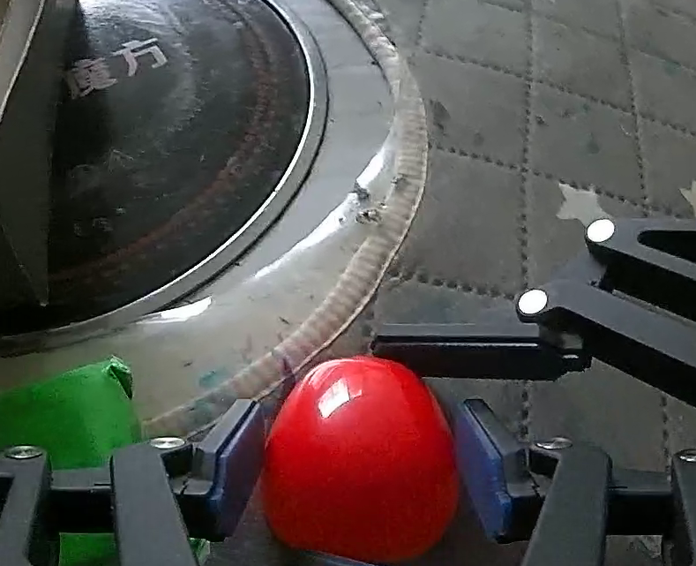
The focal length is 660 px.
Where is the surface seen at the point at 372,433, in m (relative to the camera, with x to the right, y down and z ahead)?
(0.006, 0.034, 0.147)

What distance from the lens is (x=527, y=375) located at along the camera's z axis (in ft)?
0.528

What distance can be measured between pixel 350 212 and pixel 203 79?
9.1 cm

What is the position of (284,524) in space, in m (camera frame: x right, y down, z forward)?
(-0.015, 0.058, 0.149)

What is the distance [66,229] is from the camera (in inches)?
8.38

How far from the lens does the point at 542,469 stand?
0.353 ft

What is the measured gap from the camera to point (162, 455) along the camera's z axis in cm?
10.8

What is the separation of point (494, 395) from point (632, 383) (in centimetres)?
4.8

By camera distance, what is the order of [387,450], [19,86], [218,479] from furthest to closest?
1. [19,86]
2. [387,450]
3. [218,479]

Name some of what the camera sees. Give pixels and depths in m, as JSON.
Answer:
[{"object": "round hob", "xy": [198, 133], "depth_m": 0.242}, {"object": "red egg", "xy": [362, 464], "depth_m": 0.144}, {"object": "table", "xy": [577, 62], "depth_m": 0.285}, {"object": "box", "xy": [3, 211], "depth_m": 0.156}, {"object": "green bag", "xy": [66, 414], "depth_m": 0.145}]

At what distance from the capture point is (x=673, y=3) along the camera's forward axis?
333 millimetres

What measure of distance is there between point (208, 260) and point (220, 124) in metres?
0.063

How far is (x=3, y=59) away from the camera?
158 millimetres

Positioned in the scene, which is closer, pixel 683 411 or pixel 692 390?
pixel 692 390

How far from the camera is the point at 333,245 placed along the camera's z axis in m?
0.216

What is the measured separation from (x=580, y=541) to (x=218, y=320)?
0.145 m

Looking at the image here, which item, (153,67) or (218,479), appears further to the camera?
(153,67)

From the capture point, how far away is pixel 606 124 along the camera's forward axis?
263 mm
